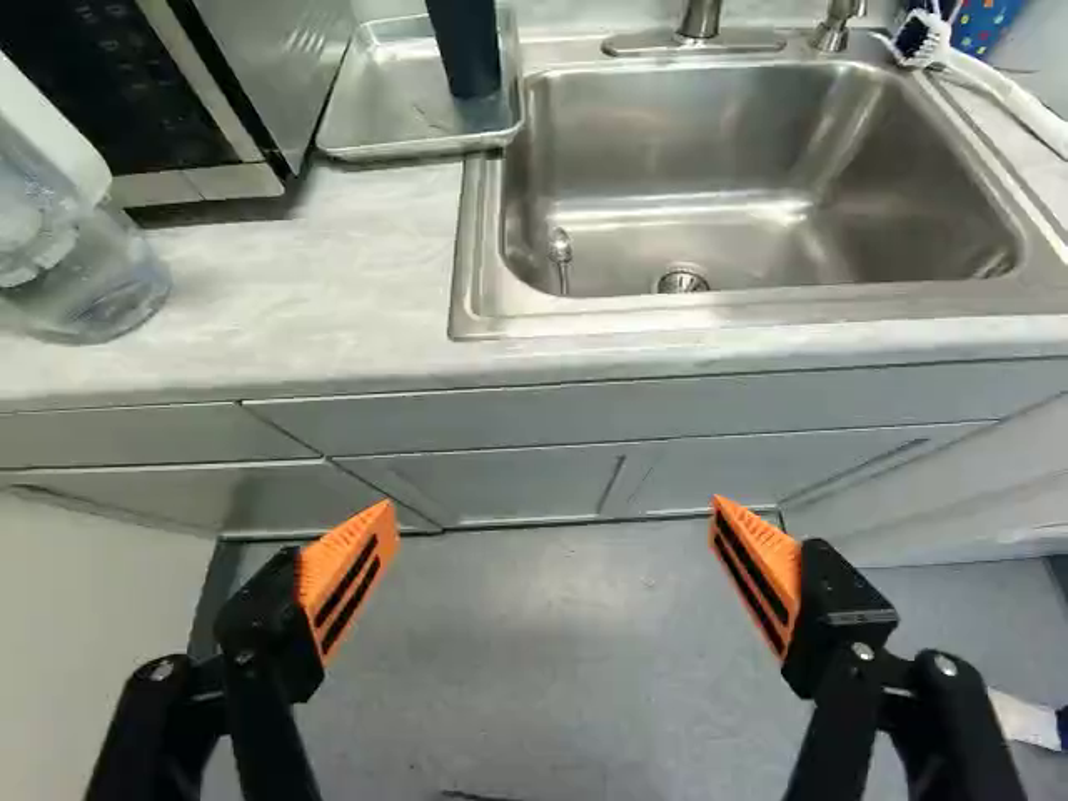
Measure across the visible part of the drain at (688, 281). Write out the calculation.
Real span ~ 7.1 cm
Edges: (658, 281), (706, 281)
Span in pixels = 706 - 658 = 48 px
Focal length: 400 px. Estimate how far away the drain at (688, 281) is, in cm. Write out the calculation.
Distance from the camera = focal length * real span / span in pixels = 400 * 7.1 / 48 = 59.2 cm
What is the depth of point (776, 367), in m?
0.384
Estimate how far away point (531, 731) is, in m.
0.841
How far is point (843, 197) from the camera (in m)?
0.577
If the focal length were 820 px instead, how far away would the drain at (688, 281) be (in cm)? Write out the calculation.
Distance from the camera = focal length * real span / span in pixels = 820 * 7.1 / 48 = 121.3 cm
